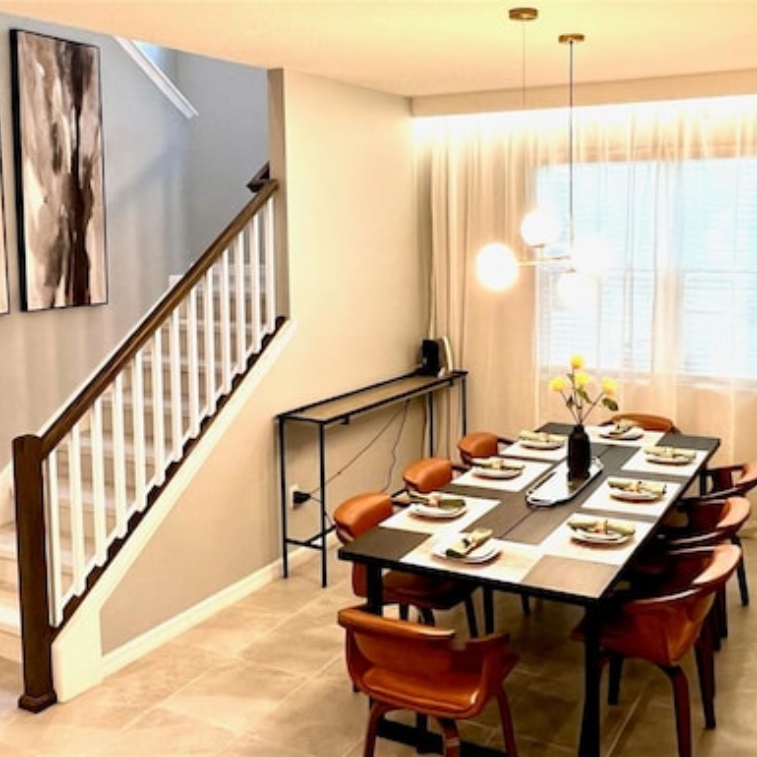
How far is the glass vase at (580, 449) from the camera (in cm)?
436.7
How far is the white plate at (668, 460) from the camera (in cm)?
456.6
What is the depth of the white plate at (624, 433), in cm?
512.1
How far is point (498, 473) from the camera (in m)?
4.396
